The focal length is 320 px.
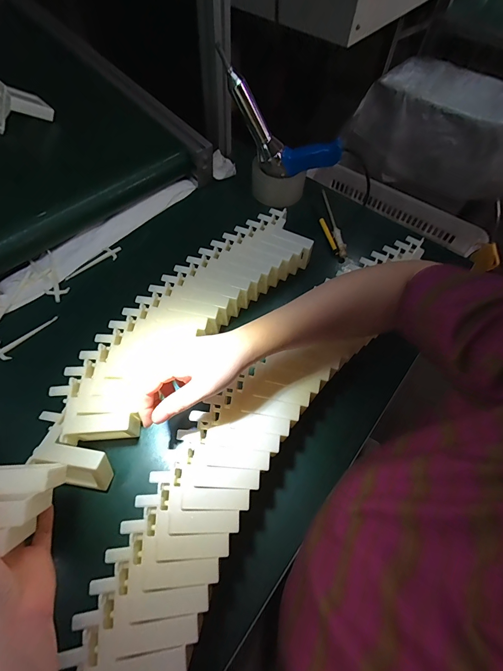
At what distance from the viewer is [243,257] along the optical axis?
523 mm

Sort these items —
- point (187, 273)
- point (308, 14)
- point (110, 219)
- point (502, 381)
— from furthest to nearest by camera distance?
point (308, 14) → point (110, 219) → point (187, 273) → point (502, 381)

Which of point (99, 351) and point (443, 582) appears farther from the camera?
point (99, 351)

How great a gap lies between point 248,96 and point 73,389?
1.807 ft

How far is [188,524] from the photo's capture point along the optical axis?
0.331 metres

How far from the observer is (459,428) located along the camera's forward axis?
0.266 meters

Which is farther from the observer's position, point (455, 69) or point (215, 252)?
point (455, 69)

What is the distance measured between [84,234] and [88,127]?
0.911ft

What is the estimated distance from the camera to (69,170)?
669 mm

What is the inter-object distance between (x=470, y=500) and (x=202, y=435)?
26.7cm

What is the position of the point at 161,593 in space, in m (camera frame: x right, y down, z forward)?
(-0.085, 0.245, 0.303)

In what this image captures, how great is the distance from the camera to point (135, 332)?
0.446m

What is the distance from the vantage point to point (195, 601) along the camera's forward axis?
11.87 inches

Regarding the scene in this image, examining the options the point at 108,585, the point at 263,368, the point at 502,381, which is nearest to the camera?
the point at 502,381

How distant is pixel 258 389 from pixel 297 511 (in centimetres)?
15.6

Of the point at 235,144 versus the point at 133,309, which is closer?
the point at 133,309

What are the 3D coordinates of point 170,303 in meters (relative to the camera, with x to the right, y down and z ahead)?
(-0.120, -0.048, 0.472)

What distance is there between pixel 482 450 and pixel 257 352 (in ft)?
0.653

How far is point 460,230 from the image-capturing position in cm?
90.7

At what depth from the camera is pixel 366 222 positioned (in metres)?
0.708

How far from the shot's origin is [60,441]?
370mm

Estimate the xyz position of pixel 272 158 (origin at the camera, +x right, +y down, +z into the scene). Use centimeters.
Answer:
(4.2, -34.7, 62.7)

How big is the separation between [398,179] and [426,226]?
0.628m
